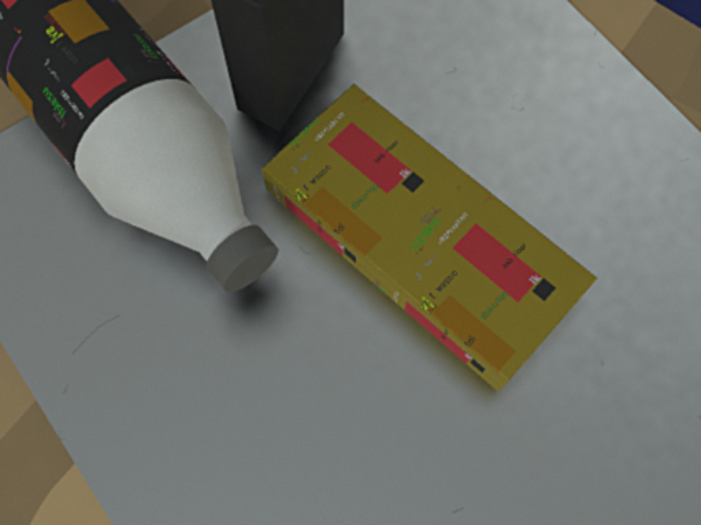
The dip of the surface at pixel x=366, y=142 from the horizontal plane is 0 degrees.
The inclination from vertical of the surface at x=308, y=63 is 0 degrees.
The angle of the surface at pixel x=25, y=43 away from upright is 60 degrees.
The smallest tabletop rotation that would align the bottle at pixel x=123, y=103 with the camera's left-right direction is 50 degrees.
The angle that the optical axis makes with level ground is 70 degrees.
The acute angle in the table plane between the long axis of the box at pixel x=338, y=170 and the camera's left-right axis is 43 degrees.
